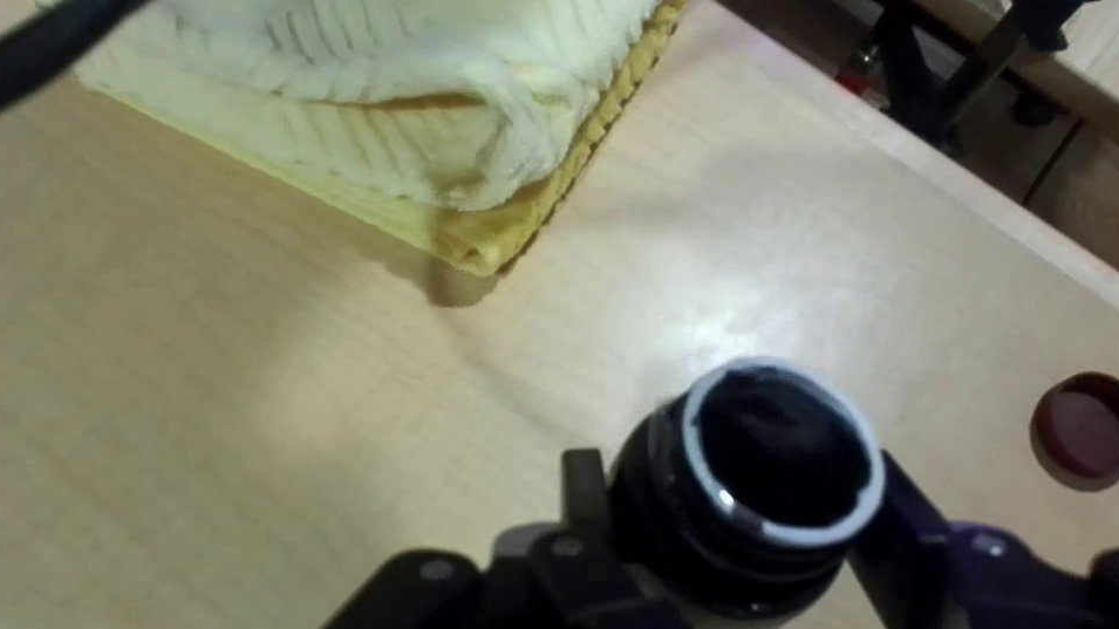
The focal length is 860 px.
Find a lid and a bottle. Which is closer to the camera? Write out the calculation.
Lid: pixel (1091, 432), depth ≈ 33.0 cm
Bottle: pixel (682, 544), depth ≈ 14.4 cm
Compare the depths: 14.4 < 33.0
Closer: bottle
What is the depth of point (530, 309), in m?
0.325
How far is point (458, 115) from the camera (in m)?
0.303
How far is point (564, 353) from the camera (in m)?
0.322
